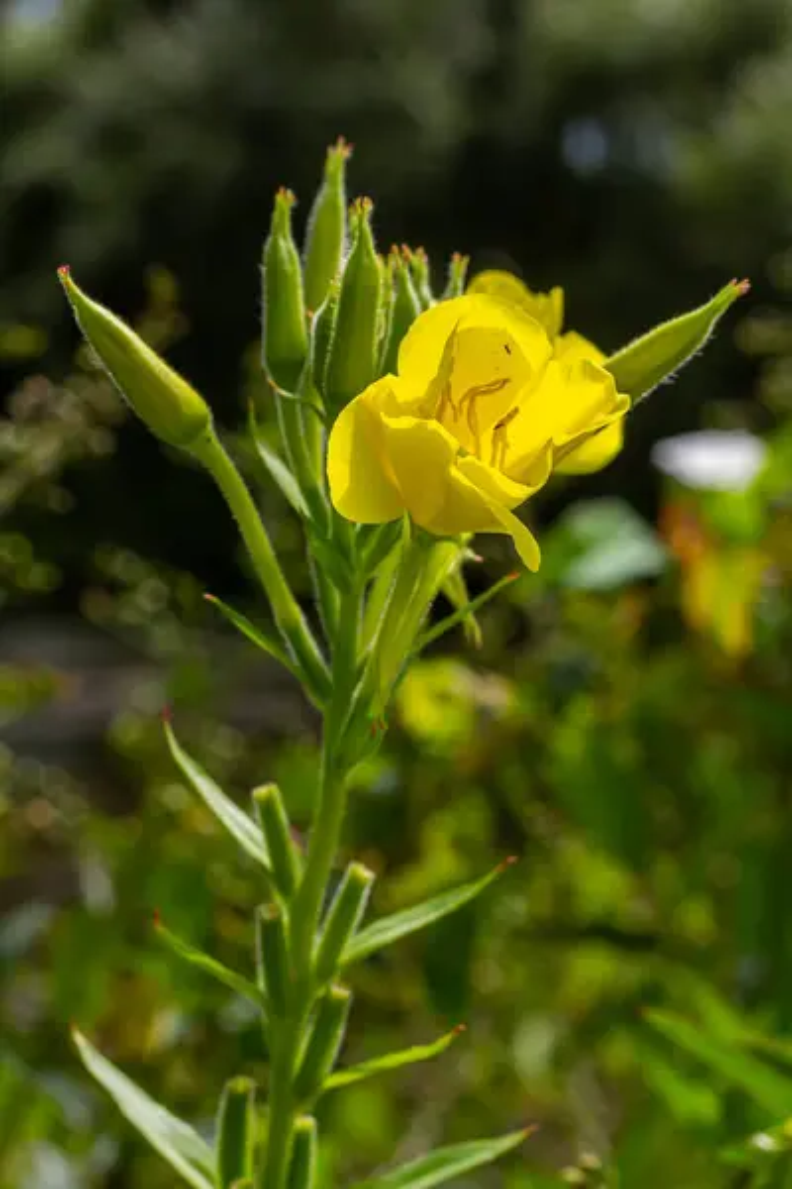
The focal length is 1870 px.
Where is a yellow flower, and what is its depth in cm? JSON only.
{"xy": [468, 421], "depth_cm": 24.7}
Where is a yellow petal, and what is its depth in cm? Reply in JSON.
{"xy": [472, 325], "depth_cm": 23.9}
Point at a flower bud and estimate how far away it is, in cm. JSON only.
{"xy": [355, 316], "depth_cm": 24.3}
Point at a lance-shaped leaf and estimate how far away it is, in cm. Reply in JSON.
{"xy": [416, 916], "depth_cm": 26.2}
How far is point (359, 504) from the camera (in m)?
0.23
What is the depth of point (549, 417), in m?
0.24
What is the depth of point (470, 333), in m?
0.24
